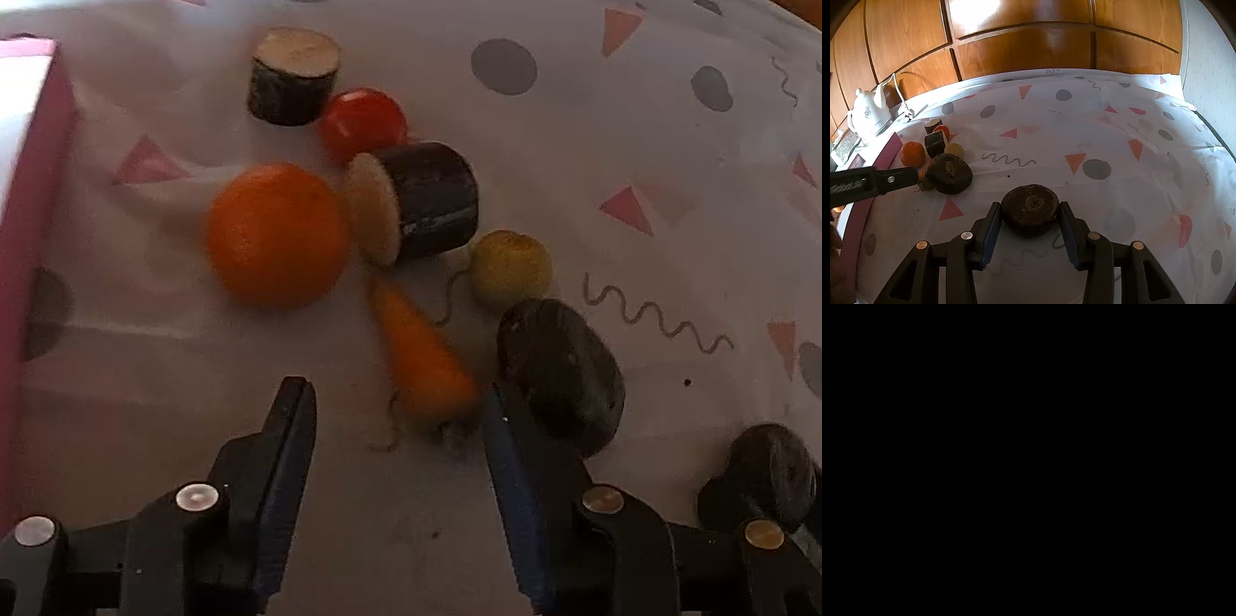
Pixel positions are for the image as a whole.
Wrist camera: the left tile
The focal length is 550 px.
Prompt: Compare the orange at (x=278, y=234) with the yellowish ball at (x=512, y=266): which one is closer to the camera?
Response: Of the orange at (x=278, y=234) and the yellowish ball at (x=512, y=266), the lower depth value goes to the orange.

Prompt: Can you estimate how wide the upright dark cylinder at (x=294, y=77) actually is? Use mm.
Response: The span of the upright dark cylinder at (x=294, y=77) from edge to edge is 30 millimeters.

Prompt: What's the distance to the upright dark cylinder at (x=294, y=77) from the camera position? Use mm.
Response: The upright dark cylinder at (x=294, y=77) appears at a camera distance of 179 millimeters.

